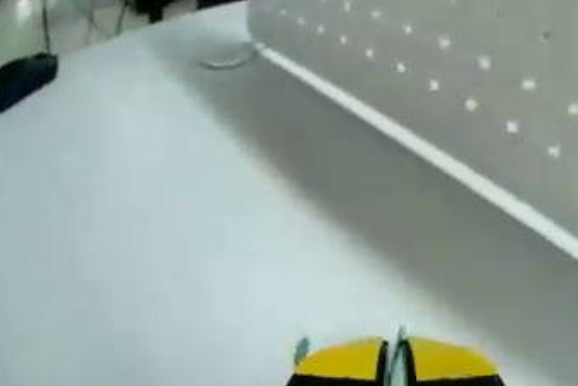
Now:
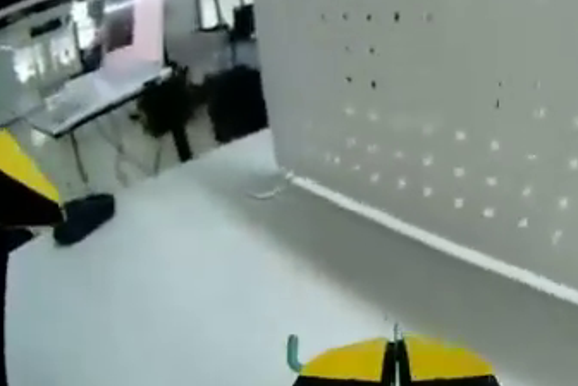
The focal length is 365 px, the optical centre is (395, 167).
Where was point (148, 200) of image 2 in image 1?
[97, 63]
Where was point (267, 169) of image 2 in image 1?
[236, 39]
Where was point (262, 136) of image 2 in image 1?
[237, 7]
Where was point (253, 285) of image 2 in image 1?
[185, 164]
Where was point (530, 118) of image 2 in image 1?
[573, 12]
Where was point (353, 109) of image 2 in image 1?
out of view
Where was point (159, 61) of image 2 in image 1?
out of view
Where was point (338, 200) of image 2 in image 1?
[306, 81]
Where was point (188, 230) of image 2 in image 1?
[130, 95]
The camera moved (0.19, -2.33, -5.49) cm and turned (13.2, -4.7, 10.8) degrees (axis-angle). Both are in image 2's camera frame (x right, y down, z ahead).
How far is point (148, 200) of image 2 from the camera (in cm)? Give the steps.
In image 1: (97, 63)
Lens distortion: too large to triangulate
Depth by eye ≈ 37.7 cm
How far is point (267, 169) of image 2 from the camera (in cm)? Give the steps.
In image 1: (236, 39)
Lens distortion: too large to triangulate
Depth by eye ≈ 43.4 cm
